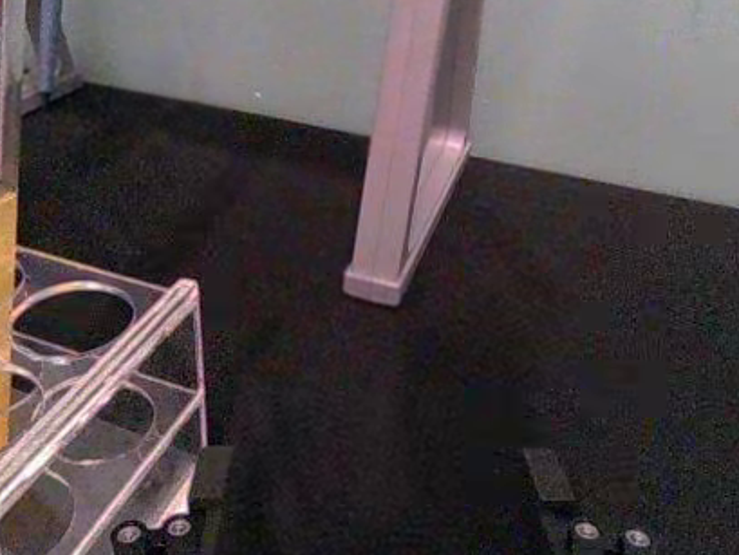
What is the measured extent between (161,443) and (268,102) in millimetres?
329

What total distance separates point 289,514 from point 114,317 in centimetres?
11.8

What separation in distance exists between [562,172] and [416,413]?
238 mm

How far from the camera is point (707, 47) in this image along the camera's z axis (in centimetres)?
38.4

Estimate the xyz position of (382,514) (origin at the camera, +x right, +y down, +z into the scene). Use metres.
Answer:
(0.004, 0.072, 0.222)

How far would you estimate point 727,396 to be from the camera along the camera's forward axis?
0.28 meters

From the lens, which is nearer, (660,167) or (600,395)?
(600,395)

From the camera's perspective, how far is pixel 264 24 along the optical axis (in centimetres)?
44.7

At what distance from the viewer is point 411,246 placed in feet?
1.06

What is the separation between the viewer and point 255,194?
0.38m

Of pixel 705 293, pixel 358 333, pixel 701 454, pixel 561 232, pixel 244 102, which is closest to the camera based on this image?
pixel 701 454

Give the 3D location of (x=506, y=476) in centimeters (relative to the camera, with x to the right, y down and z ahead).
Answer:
(4.5, 6.5, 23.9)

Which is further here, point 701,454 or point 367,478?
point 701,454

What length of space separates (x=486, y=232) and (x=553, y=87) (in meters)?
0.11

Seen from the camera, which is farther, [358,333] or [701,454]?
[358,333]

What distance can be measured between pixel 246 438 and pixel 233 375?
0.03 meters

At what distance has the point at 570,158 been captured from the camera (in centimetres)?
43.5

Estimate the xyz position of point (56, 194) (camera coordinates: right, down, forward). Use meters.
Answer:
(-0.163, -0.044, 0.364)

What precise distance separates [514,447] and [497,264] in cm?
11.7

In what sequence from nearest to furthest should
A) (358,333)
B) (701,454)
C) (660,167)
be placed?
(701,454) < (358,333) < (660,167)

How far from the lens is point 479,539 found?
21.8 cm

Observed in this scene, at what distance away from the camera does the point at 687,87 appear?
1.302 ft

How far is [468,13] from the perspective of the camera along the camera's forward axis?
0.36 meters
